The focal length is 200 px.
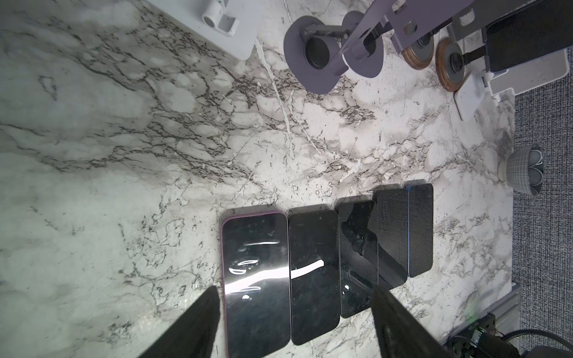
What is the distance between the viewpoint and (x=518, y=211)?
0.60 m

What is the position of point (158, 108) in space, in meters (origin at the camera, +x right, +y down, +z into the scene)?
(-0.120, -0.062, 0.175)

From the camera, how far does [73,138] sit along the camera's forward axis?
0.495 ft

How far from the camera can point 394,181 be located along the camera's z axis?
0.33m

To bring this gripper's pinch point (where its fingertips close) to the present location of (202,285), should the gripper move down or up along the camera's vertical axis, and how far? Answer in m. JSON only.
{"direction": "down", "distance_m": 0.042}

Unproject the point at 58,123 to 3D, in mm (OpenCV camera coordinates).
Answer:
(-174, -42, 147)

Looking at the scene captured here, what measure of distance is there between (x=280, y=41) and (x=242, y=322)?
28.7 centimetres

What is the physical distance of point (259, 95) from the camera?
0.22m

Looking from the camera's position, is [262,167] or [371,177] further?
[371,177]

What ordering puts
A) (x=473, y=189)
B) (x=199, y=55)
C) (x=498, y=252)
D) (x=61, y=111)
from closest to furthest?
1. (x=61, y=111)
2. (x=199, y=55)
3. (x=473, y=189)
4. (x=498, y=252)

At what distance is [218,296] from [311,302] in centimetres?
18.4

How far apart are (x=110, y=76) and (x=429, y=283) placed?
20.53 inches

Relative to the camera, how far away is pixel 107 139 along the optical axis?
16.0 centimetres

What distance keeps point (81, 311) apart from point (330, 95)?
0.31 meters

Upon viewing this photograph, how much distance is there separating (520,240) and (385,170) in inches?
24.75

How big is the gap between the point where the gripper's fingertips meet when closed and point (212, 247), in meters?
0.13

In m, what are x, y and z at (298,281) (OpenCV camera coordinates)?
(0.004, 0.106, 0.234)

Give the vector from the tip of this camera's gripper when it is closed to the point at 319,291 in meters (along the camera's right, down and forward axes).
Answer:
(0.032, 0.075, 0.156)

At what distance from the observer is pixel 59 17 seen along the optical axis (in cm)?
14.7

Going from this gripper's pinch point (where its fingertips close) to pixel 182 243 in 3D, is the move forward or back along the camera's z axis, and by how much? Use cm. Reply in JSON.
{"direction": "forward", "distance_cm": 9.1}

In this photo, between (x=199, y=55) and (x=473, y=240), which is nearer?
(x=199, y=55)

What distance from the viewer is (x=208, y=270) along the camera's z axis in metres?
0.20

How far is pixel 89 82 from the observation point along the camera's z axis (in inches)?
6.09

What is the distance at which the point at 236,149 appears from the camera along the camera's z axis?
207mm

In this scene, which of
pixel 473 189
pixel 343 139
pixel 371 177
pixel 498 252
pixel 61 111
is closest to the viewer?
pixel 61 111

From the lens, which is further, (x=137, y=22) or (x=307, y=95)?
(x=307, y=95)

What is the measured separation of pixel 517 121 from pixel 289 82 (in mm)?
775
